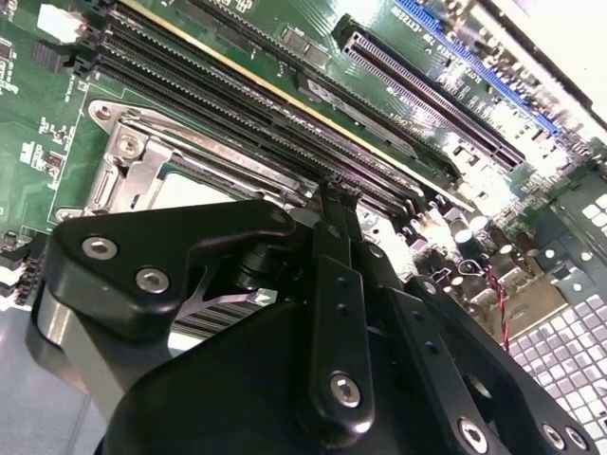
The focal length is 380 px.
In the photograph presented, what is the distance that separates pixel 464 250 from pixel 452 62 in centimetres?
9.8

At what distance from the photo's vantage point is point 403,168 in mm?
121

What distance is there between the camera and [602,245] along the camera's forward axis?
0.514 feet

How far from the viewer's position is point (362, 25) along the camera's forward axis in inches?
4.81

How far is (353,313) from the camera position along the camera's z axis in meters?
0.082

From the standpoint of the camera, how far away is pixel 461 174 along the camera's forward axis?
5.98 inches

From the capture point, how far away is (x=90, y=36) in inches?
4.16

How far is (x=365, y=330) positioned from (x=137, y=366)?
4.4 cm

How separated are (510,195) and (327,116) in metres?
0.113

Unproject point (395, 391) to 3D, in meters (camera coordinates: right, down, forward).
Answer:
(0.019, 0.034, 0.076)

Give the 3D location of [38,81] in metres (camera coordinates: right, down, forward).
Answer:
(-0.089, -0.048, 0.125)

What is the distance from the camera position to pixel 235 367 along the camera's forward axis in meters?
0.066

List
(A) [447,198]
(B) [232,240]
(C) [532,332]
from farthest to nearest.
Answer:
(C) [532,332] → (A) [447,198] → (B) [232,240]

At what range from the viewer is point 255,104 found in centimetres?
13.4

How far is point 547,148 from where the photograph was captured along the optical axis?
159mm

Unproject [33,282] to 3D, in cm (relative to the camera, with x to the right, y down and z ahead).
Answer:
(-12.8, 2.8, 17.6)

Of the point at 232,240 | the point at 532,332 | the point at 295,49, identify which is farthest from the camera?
the point at 532,332

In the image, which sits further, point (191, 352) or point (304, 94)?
point (304, 94)

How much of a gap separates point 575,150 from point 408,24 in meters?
0.098

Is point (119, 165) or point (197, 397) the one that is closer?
point (197, 397)

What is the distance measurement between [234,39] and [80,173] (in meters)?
0.087

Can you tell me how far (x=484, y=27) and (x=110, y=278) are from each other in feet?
0.251

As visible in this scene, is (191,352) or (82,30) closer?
(191,352)
